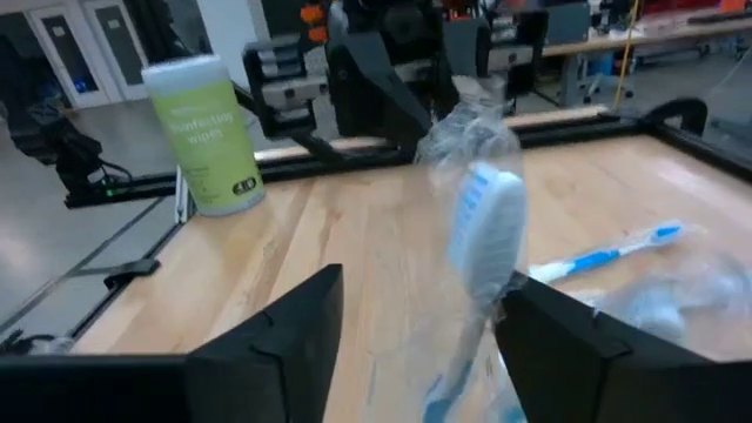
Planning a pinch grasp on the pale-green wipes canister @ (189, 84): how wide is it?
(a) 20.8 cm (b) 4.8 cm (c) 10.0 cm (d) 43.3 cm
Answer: c
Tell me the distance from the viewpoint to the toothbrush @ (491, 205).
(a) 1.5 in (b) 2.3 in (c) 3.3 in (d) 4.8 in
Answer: c
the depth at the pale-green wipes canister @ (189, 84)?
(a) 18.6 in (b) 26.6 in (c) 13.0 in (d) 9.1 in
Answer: a
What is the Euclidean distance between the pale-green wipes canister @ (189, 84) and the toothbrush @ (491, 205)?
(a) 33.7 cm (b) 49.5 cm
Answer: b
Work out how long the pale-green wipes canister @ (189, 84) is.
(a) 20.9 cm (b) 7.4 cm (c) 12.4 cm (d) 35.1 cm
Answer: a
